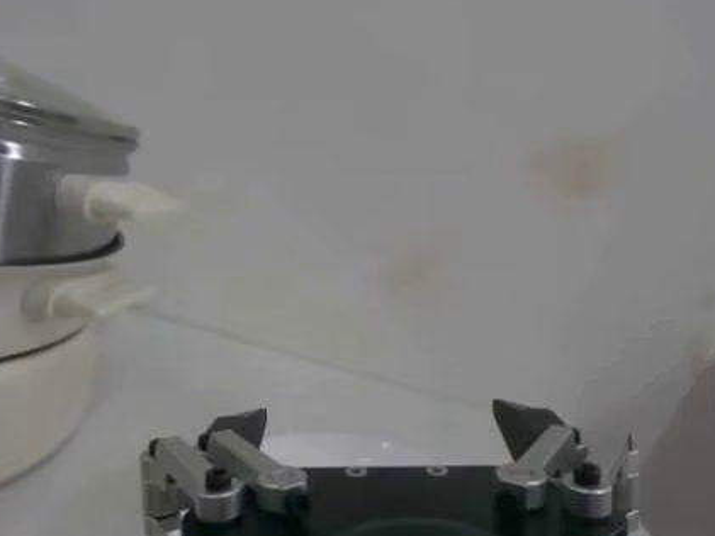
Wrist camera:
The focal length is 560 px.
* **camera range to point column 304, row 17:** 66.5 cm.
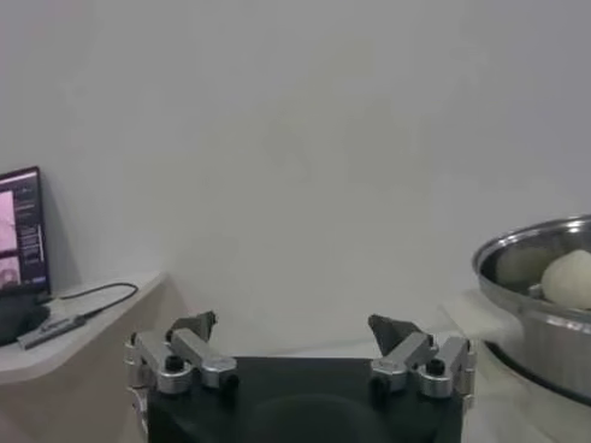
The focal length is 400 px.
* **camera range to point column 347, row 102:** 69.8 cm.
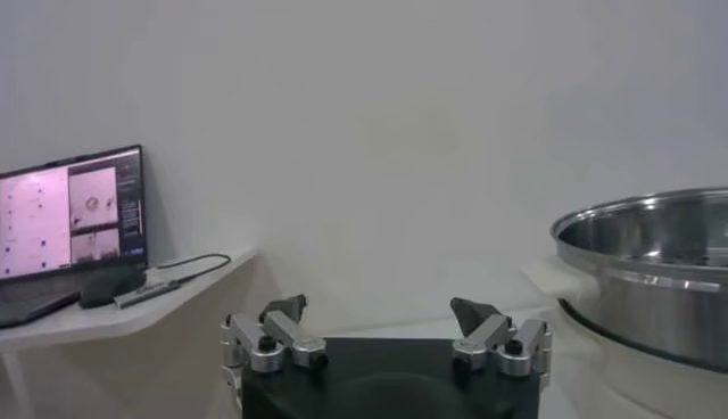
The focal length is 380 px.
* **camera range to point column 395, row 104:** 70.8 cm.
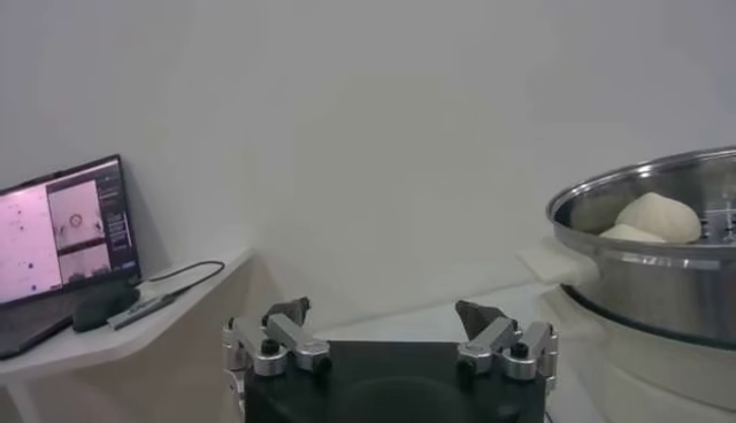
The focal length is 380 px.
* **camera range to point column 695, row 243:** 39.7 cm.
